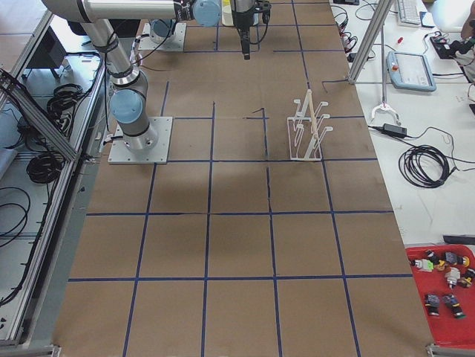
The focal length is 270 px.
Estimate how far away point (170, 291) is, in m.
0.930
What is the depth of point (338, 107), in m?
1.329
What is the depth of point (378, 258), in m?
0.975
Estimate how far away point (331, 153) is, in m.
1.194
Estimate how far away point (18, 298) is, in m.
1.524
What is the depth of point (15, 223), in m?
1.739
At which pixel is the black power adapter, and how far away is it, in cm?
(388, 129), 133.5 cm
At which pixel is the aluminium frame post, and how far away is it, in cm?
(380, 17), 110.0 cm
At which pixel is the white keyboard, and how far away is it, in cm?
(410, 16), 176.1 cm
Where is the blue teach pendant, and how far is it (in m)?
(405, 71), 1.524 m
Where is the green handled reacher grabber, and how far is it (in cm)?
(384, 105), 140.1 cm
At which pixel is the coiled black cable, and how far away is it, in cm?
(424, 166), 124.4 cm
